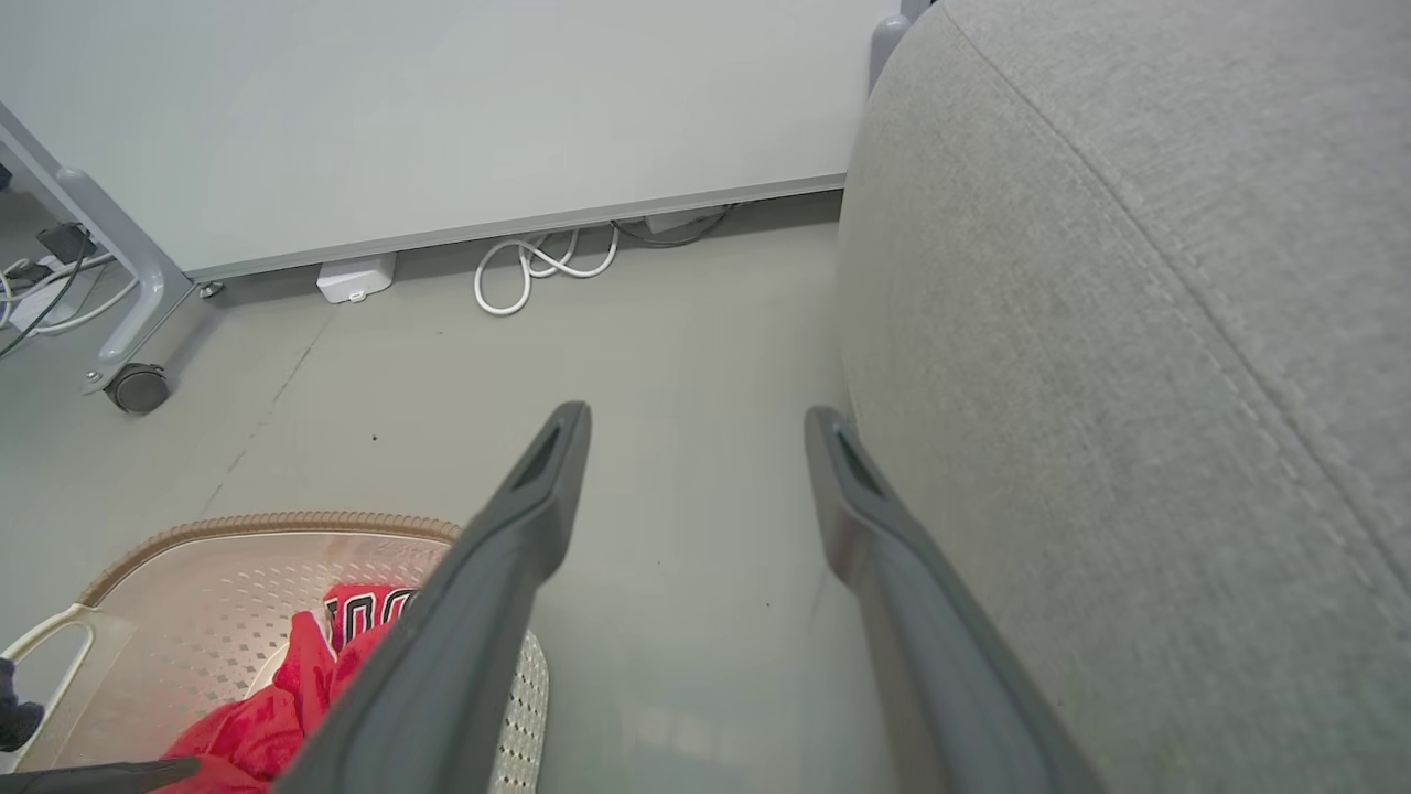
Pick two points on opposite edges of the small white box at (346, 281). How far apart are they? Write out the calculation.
True size ≈ 10.1 cm
Opposite edges: (318, 286), (393, 274)
Apparent size = √((393 - 318)² + (286 - 274)²) = 76 px
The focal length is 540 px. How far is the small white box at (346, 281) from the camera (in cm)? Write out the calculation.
Distance from the camera = focal length × true size / apparent size = 540 × 10.1 / 76 = 71.8 cm
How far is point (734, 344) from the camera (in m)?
0.603
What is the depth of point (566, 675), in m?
0.401
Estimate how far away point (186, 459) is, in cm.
59.9
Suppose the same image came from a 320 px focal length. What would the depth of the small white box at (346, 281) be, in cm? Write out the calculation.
Distance from the camera = focal length × true size / apparent size = 320 × 10.1 / 76 = 42.5 cm
